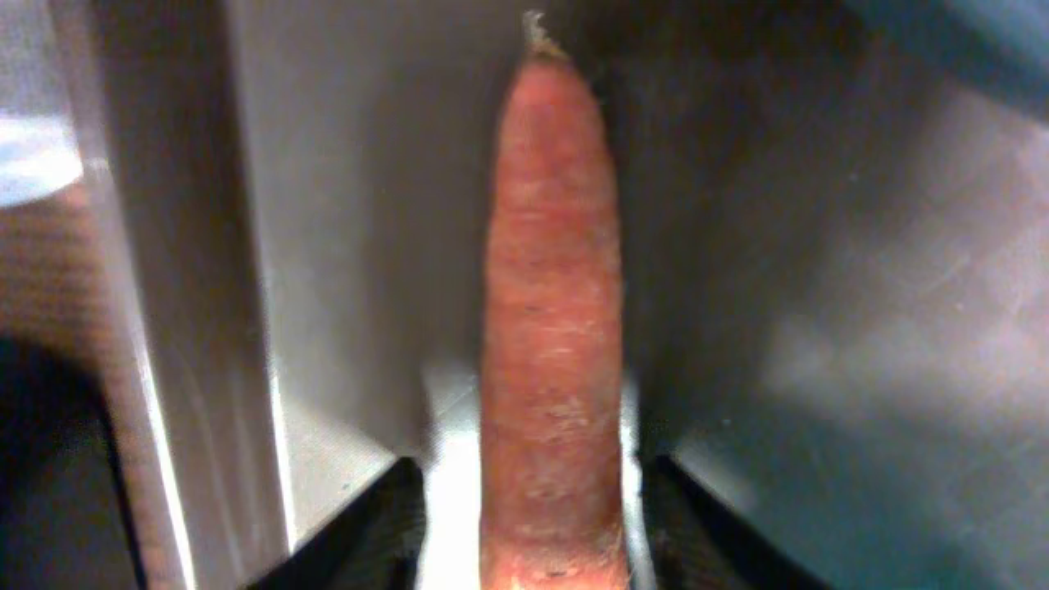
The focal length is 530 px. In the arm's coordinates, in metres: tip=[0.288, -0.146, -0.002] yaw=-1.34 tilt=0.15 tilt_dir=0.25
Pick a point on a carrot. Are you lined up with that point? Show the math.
Carrot: at (551, 371)
Going straight down, the gripper lands at: (523, 484)
Error right in the picture: about 0.004 m
Error up in the picture: about 0.029 m
Picture right, in the arm's axes = (cos(yaw), sin(yaw)) = (cos(-1.34), sin(-1.34)) = (0.229, -0.973)
Picture up, in the arm's axes = (-sin(yaw), cos(yaw)) = (0.973, 0.229)
Move = error right * picture right + error up * picture up = 0.004 * (0.229, -0.973) + 0.029 * (0.973, 0.229) = (0.029, 0.003) m
New position = tip + move = (0.288, -0.146) + (0.029, 0.003) = (0.317, -0.143) m
Distance to move = sqrt(0.029^2 + 0.003^2) = 0.029 m
Lined up (within 0.02 m)? 0.029 >= 0.02, so no
